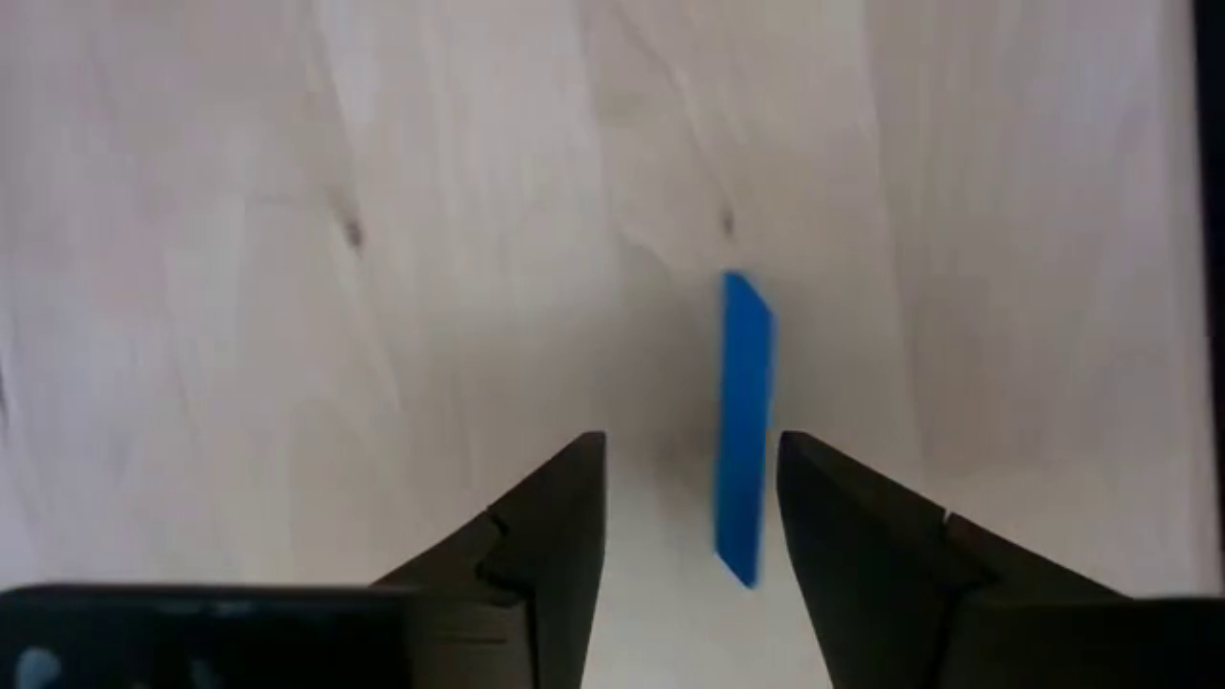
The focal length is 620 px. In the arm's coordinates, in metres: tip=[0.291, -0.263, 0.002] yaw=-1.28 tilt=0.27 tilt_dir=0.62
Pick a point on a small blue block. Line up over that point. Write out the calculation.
Small blue block: pixel (745, 425)
Going straight down, the gripper lands at: (675, 452)
Gap right in the picture ≈ 0.013 m
Gap up in the picture ≈ 0.005 m
Picture right, in the arm's axes = (cos(yaw), sin(yaw)) = (cos(-1.28), sin(-1.28)) = (0.287, -0.958)
Picture up, in the arm's axes = (-sin(yaw), cos(yaw)) = (0.958, 0.287)
Move = gap right × picture right + gap up × picture up = 0.013 × (0.287, -0.958) + 0.005 × (0.958, 0.287) = (0.009, -0.011) m
New position = tip + move = (0.291, -0.263) + (0.009, -0.011) = (0.300, -0.274) m
Length of the move = √(0.009² + (-0.011)²) = 0.014 m
Lined up before moving (within 0.02 m)? 0.014 < 0.02, so yes
